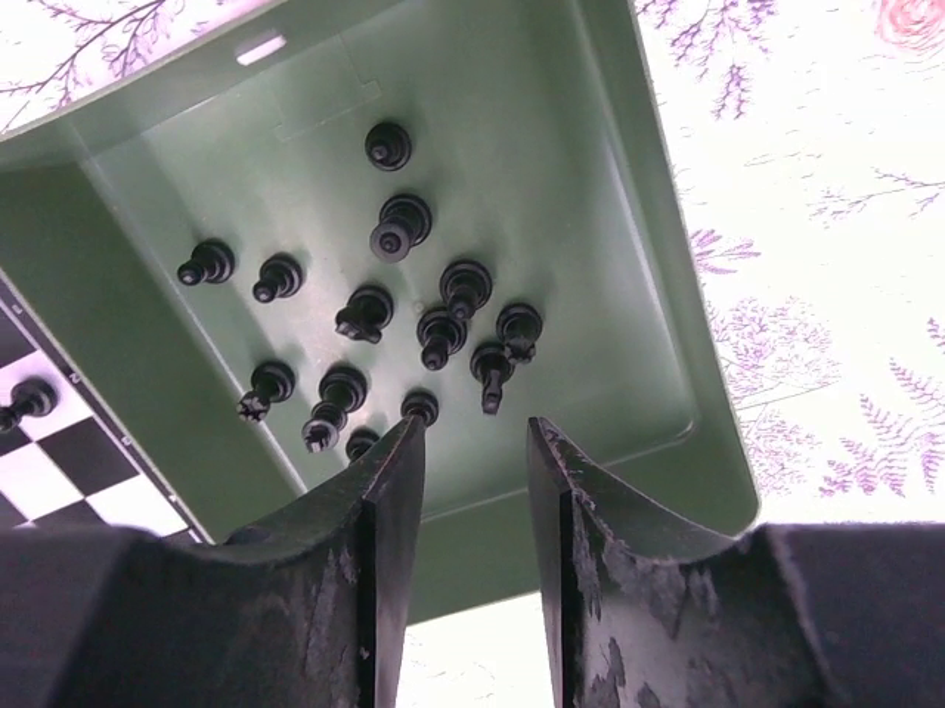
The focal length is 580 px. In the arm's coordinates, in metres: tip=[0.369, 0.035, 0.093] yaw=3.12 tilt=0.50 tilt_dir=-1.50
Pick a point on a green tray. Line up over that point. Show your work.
Green tray: at (520, 96)
Where the gripper would land: (484, 333)
Offset right in the image ~ 0.012 m
Offset up in the image ~ 0.085 m
Image right, in the arm's axes = (cos(yaw), sin(yaw)) = (cos(3.12), sin(3.12)) = (-1.000, 0.022)
Image up, in the arm's axes = (-sin(yaw), cos(yaw)) = (-0.022, -1.000)
Move = offset right * image right + offset up * image up = 0.012 * (-1.000, 0.022) + 0.085 * (-0.022, -1.000) = (-0.014, -0.085) m
Goal = tip + move = (0.369, 0.035) + (-0.014, -0.085) = (0.355, -0.050) m
Length of the move = sqrt((-0.014)**2 + (-0.085)**2) = 0.086 m
Lined up before moving (within 0.02 m)? 0.086 >= 0.02, so no
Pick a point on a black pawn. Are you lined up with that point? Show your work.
Black pawn: at (211, 264)
Where the gripper would land: (484, 333)
Offset right in the image ~ -0.099 m
Offset up in the image ~ 0.030 m
Image right, in the arm's axes = (cos(yaw), sin(yaw)) = (cos(3.12), sin(3.12)) = (-1.000, 0.022)
Image up, in the arm's axes = (-sin(yaw), cos(yaw)) = (-0.022, -1.000)
Move = offset right * image right + offset up * image up = -0.099 * (-1.000, 0.022) + 0.030 * (-0.022, -1.000) = (0.098, -0.032) m
Goal = tip + move = (0.369, 0.035) + (0.098, -0.032) = (0.467, 0.003) m
Length of the move = sqrt(0.098**2 + (-0.032)**2) = 0.103 m
Lined up (within 0.02 m)? 0.103 >= 0.02, so no
